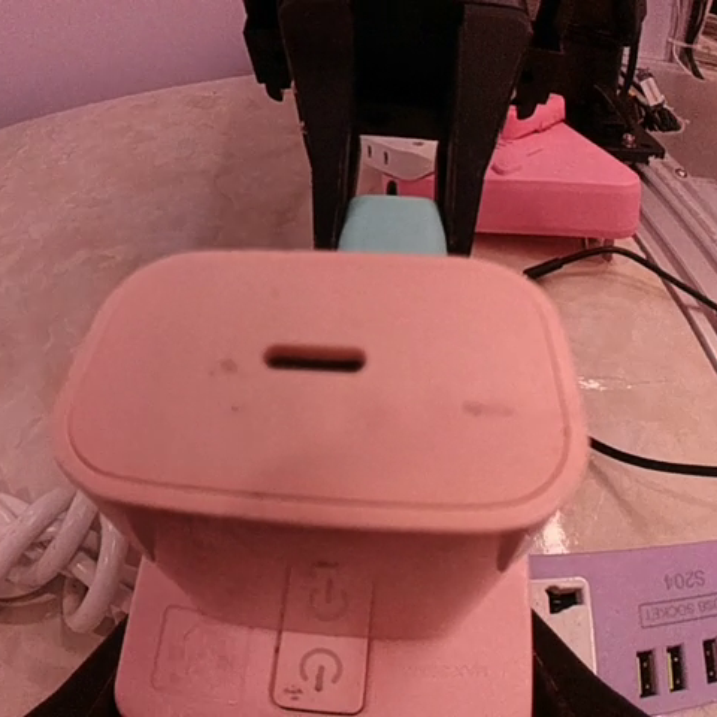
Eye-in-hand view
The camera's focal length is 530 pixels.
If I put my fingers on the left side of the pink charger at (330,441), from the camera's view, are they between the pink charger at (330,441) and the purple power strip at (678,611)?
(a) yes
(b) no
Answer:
b
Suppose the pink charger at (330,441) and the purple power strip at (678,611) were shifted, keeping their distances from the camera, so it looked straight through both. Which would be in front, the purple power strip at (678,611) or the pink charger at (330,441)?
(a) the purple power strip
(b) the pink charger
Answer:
b
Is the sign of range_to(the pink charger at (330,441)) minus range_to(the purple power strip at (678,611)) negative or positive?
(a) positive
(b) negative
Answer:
b
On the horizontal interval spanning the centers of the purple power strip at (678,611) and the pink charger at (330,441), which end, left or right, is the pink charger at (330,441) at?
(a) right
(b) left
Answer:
b
